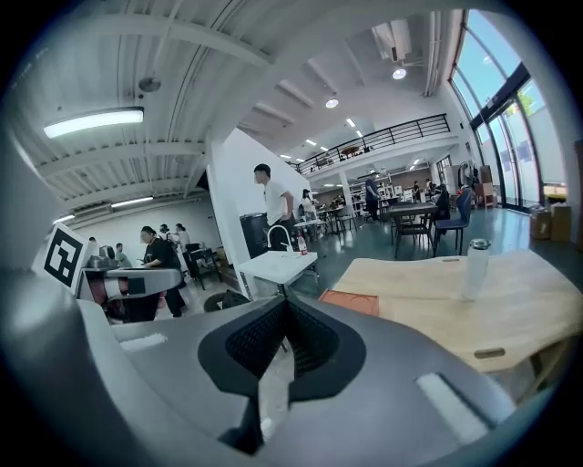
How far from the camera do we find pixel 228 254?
283.9 centimetres

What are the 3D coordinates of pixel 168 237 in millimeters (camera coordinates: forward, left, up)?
(2910, 3166, -185)

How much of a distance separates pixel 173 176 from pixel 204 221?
6.784 feet

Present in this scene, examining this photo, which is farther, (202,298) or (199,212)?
(199,212)

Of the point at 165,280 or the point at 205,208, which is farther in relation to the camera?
the point at 205,208

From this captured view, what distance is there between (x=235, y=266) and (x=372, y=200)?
416.5cm

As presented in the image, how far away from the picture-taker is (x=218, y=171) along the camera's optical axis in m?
1.846

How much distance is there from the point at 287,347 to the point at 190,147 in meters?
3.194

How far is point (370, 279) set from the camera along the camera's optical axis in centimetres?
69.4

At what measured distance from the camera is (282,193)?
153.1 centimetres

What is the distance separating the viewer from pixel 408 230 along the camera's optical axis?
4.809 feet

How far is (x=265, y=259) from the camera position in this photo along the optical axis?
1.383 metres

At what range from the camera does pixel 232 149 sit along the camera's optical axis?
274.1 cm

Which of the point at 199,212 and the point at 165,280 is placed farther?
the point at 199,212

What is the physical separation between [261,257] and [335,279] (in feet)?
3.033

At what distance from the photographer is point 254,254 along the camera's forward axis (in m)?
2.503

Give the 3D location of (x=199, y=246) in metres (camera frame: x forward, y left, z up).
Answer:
(3.340, 2.425, -0.438)

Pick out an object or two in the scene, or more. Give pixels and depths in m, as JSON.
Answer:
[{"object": "drawer", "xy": [350, 300], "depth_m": 0.498}]
